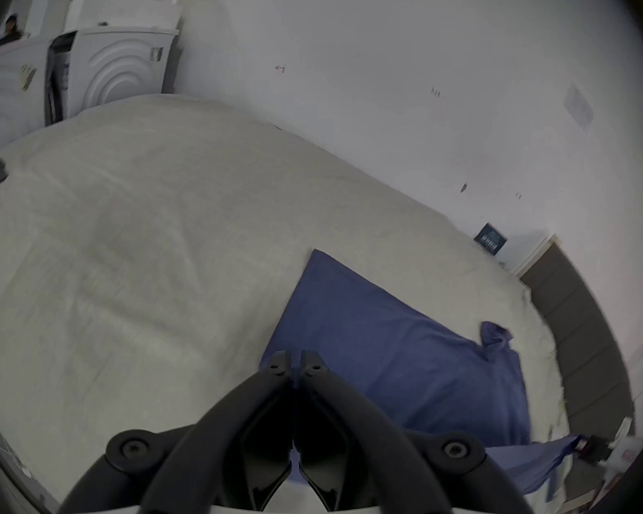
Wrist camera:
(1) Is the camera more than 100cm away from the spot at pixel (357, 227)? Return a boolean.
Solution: False
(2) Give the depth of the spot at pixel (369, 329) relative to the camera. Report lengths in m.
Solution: About 0.336m
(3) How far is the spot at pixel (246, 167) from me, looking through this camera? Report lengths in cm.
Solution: About 50.7cm
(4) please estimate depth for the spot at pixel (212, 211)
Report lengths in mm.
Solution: About 362mm
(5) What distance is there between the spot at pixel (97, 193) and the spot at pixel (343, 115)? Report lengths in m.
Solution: About 0.918m
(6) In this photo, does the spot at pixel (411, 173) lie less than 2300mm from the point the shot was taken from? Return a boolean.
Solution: True
